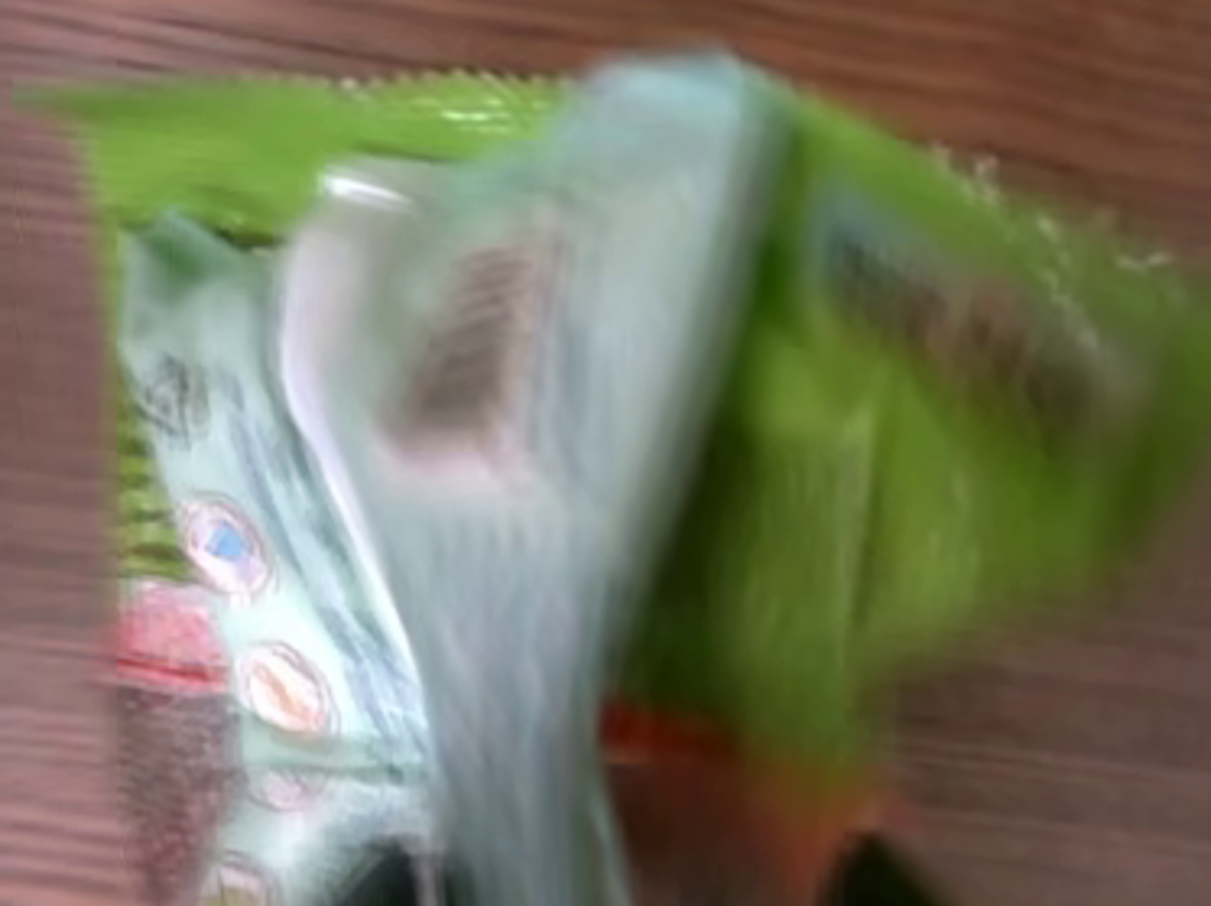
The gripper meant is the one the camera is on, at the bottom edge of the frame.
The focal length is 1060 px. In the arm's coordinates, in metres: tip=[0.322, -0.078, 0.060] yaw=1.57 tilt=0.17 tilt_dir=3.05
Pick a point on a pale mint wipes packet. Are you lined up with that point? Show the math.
Pale mint wipes packet: pixel (423, 391)
Going straight down, the gripper lands at: (625, 644)
Error right in the image ≈ -0.025 m
Error up in the image ≈ 0.038 m
Image right, in the arm's axes = (cos(yaw), sin(yaw)) = (cos(1.57), sin(1.57)) = (0.001, 1.000)
Image up, in the arm's axes = (-sin(yaw), cos(yaw)) = (-1.000, 0.001)
Move = error right · image right + error up · image up = -0.025 · (0.001, 1.000) + 0.038 · (-1.000, 0.001) = (-0.038, -0.025) m
Goal = tip + move = (0.322, -0.078) + (-0.038, -0.025) = (0.284, -0.103) m
Length of the move = √((-0.038)² + (-0.025)²) = 0.045 m
Lined up (within 0.02 m)? 0.045 ≥ 0.02, so no
